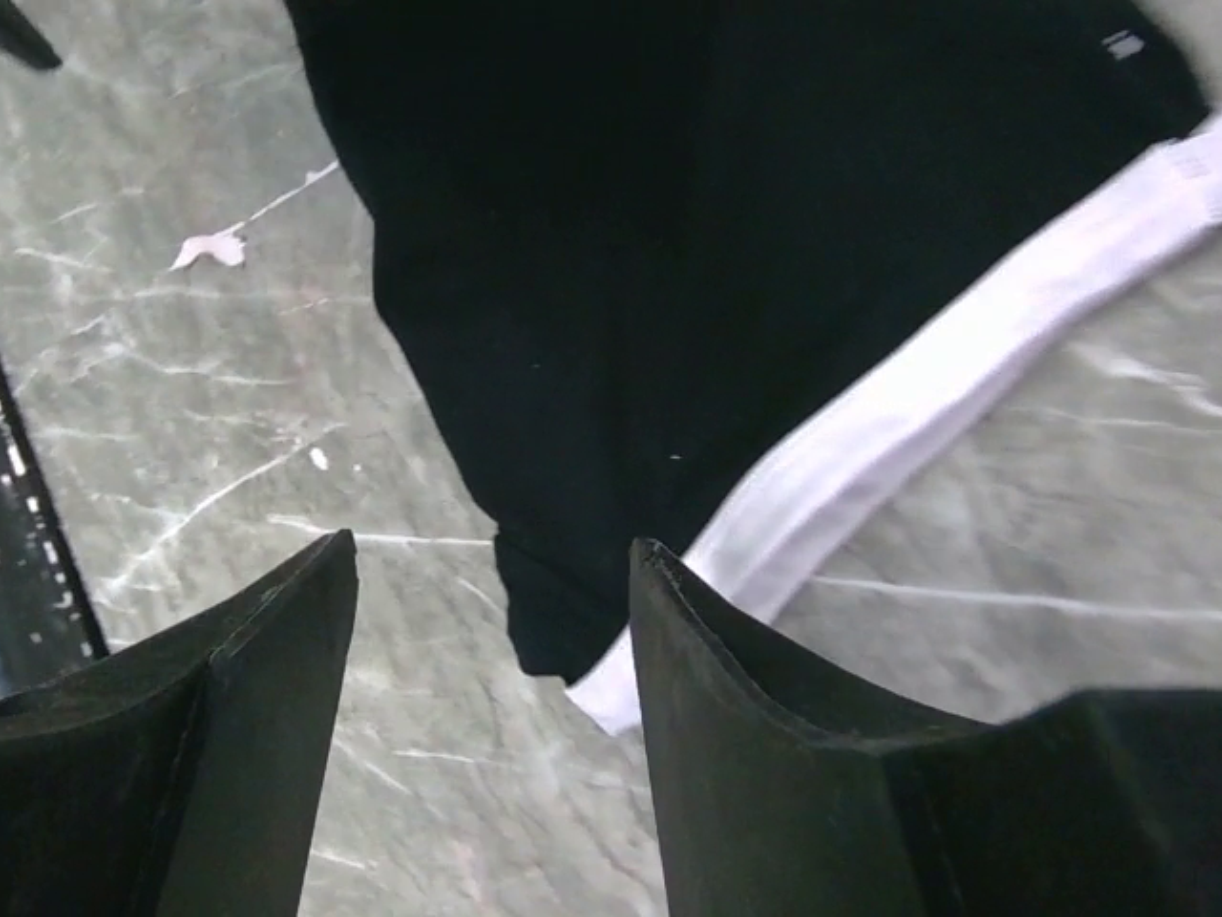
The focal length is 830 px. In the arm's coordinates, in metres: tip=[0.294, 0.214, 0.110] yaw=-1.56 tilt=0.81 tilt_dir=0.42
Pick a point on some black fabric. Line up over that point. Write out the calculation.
Black fabric: at (692, 190)
Where the gripper would land: (626, 480)
Offset right in the picture ≈ 0.016 m
Offset up in the picture ≈ 0.077 m
Picture right, in the arm's axes = (cos(yaw), sin(yaw)) = (cos(-1.56), sin(-1.56)) = (0.011, -1.000)
Picture up, in the arm's axes = (-sin(yaw), cos(yaw)) = (1.000, 0.011)
Move = offset right × picture right + offset up × picture up = 0.016 × (0.011, -1.000) + 0.077 × (1.000, 0.011) = (0.077, -0.015) m
Target = tip + move = (0.294, 0.214) + (0.077, -0.015) = (0.371, 0.199) m
Distance to move = √(0.077² + (-0.015)²) = 0.078 m
Lined up before the move (within 0.02 m)? 0.078 ≥ 0.02, so no
